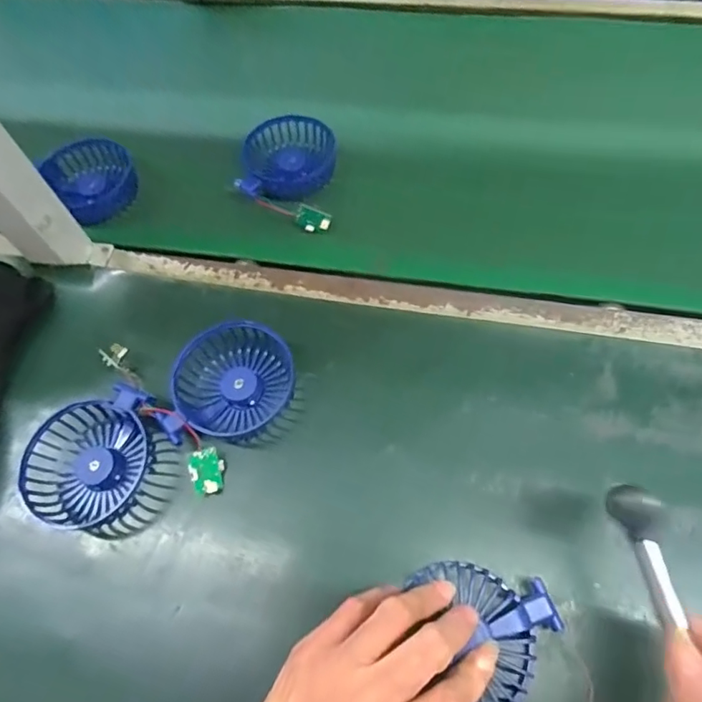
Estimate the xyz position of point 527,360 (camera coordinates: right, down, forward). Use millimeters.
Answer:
(138, 8, 396)

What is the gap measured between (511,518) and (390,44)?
26.89 inches

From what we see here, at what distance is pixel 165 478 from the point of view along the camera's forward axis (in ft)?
1.238

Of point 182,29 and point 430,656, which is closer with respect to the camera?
point 430,656

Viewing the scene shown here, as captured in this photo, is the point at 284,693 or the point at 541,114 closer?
the point at 284,693

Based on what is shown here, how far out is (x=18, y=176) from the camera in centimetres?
38.1

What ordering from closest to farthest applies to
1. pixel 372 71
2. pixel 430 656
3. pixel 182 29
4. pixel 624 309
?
pixel 430 656, pixel 624 309, pixel 182 29, pixel 372 71

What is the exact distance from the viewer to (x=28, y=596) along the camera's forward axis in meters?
0.344

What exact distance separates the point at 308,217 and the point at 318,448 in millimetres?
211

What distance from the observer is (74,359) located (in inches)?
16.41

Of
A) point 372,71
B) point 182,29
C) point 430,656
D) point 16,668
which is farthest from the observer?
point 372,71

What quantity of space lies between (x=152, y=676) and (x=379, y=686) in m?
0.168

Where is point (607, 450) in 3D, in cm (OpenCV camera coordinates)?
(18.2, 7.1, 36.0)

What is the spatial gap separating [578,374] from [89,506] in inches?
14.81

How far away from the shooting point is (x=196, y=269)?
455 mm

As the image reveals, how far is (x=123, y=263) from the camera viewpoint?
46.0cm

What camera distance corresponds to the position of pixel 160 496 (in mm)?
379

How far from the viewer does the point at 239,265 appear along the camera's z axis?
45.7 centimetres

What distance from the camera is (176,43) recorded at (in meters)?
0.681

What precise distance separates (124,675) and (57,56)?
27.06 inches

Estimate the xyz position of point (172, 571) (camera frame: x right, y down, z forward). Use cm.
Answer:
(-12.1, 15.0, 34.5)

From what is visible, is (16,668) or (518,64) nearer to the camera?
(16,668)

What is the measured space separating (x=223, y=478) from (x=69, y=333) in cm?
18.7
